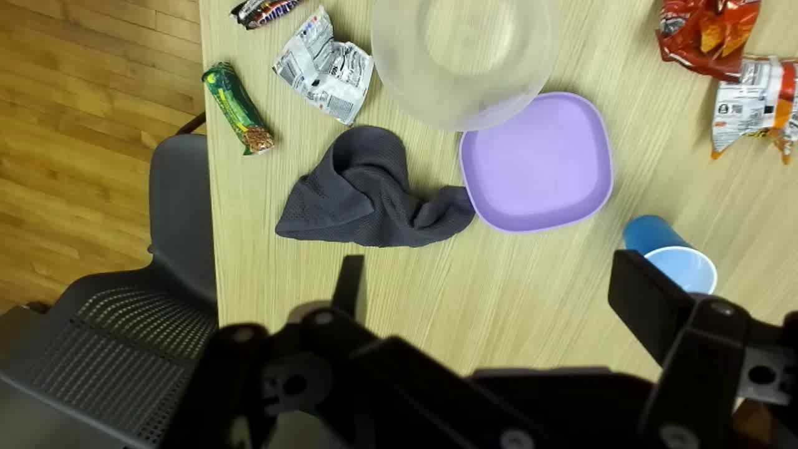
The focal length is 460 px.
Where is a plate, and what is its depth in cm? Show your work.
Position in the image: (537, 161)
Endpoints: (467, 189), (608, 141)
Size in the image = sqrt((608 - 467)^2 + (189 - 141)^2) = 149 px
Real size ≈ 18.6 cm
Distance from the camera = focal length * real size / size in the image = 460 * 18.6 / 149 = 57.4 cm
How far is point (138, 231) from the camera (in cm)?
178.9
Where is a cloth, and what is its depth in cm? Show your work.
Position in the image: (374, 193)
Endpoints: (372, 246), (384, 129)
Size in the image = sqrt((384 - 372)^2 + (246 - 129)^2) = 118 px
Real size ≈ 17.6 cm
Distance from the camera = focal length * real size / size in the image = 460 * 17.6 / 118 = 68.6 cm
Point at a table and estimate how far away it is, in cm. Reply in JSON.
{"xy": [436, 300], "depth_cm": 76.2}
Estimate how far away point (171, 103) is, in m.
1.475
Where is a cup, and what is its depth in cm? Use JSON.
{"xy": [680, 264], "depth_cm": 53.3}
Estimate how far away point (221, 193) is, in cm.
76.3
